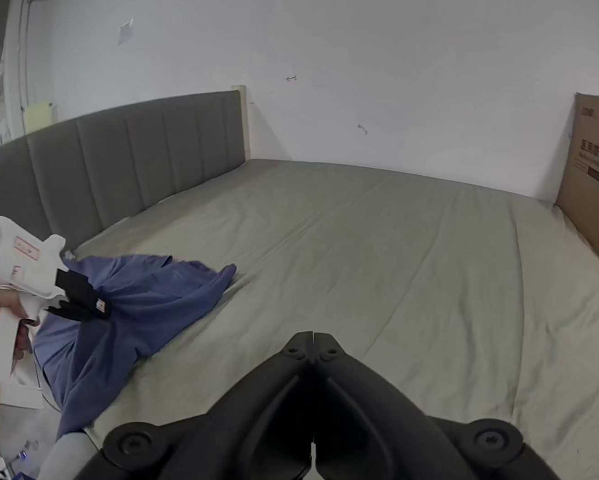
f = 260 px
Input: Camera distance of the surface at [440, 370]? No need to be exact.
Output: 280 mm
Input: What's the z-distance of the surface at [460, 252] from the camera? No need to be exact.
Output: 501 mm
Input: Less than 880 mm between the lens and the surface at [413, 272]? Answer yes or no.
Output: yes
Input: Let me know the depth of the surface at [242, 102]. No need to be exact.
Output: 1137 mm
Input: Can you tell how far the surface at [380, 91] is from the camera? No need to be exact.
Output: 906 mm
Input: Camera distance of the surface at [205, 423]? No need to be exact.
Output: 55 mm
